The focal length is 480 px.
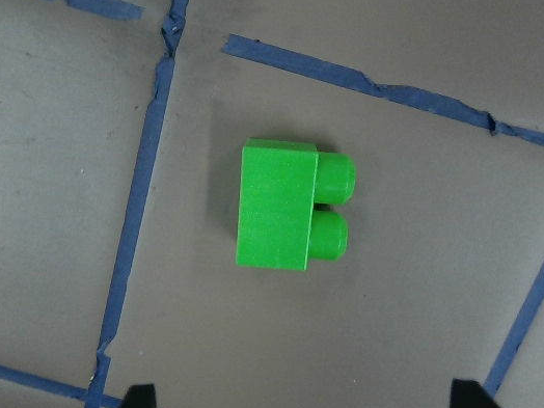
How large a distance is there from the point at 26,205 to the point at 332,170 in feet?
0.592

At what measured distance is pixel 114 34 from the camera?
0.256 m

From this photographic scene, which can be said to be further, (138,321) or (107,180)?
(138,321)

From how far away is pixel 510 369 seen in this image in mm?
296

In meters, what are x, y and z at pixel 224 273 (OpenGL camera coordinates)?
(-0.028, -0.042, -0.289)

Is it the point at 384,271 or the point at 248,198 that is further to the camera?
the point at 384,271

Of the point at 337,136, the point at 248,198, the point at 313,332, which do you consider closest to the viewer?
the point at 248,198

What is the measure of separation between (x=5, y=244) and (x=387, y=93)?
0.240 meters

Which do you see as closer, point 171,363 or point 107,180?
point 107,180

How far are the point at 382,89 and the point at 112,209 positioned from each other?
0.166 metres

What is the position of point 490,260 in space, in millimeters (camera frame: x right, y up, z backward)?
(126, -32, -279)

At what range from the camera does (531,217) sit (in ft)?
0.889

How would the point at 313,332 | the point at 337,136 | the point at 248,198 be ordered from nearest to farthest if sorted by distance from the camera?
1. the point at 248,198
2. the point at 337,136
3. the point at 313,332

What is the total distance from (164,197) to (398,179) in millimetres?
132

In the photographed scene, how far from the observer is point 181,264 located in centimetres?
28.8

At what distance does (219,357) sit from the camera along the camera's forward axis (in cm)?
30.4

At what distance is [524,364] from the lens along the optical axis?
29.5 cm

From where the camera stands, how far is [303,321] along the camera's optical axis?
0.294 m

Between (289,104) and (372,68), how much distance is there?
47 millimetres

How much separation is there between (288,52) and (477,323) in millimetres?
193

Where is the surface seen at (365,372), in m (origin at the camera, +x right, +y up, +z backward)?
(0.059, -0.106, -0.301)

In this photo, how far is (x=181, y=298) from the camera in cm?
29.4

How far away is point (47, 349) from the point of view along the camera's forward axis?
12.15 inches
